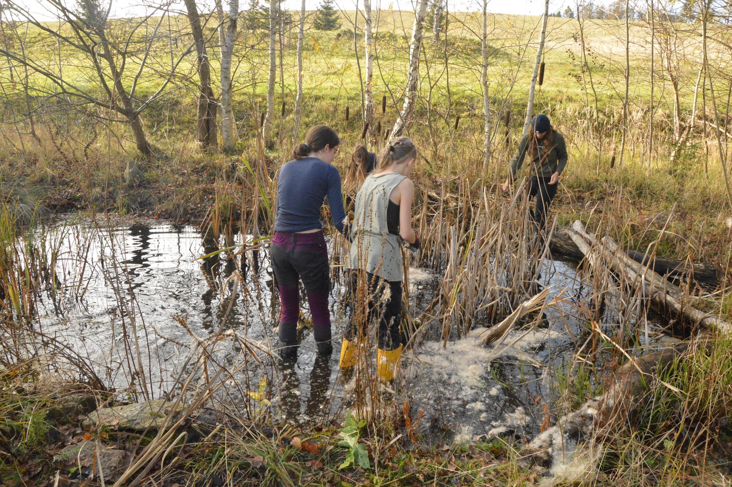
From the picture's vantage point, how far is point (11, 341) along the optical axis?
12.4 ft

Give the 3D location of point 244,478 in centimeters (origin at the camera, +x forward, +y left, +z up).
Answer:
(235, 60, -116)

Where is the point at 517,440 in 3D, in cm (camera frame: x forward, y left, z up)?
(292, -94, -121)

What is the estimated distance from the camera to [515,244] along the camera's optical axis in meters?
4.86

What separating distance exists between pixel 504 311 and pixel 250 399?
2.53 metres

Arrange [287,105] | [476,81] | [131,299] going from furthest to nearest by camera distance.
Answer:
1. [476,81]
2. [287,105]
3. [131,299]

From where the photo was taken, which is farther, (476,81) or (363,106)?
(476,81)

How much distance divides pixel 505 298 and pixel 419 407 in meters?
1.87

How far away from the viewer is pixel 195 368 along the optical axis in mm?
2152

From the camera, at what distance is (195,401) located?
86.6 inches

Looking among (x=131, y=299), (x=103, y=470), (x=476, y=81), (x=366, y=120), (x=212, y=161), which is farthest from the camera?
(x=476, y=81)

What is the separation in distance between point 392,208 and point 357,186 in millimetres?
1115

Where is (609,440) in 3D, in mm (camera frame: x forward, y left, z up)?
(2619, -1346, -1085)

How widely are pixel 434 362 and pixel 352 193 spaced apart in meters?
2.96

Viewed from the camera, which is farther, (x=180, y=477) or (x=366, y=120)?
(x=366, y=120)

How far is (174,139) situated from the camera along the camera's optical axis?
1217 centimetres

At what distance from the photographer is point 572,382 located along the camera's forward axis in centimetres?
332

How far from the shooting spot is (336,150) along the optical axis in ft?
11.1

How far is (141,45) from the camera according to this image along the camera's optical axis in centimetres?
886

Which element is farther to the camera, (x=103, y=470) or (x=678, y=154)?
(x=678, y=154)

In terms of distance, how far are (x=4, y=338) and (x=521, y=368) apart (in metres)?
3.54

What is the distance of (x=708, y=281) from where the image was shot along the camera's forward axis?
512 centimetres

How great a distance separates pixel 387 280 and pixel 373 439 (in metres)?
0.94
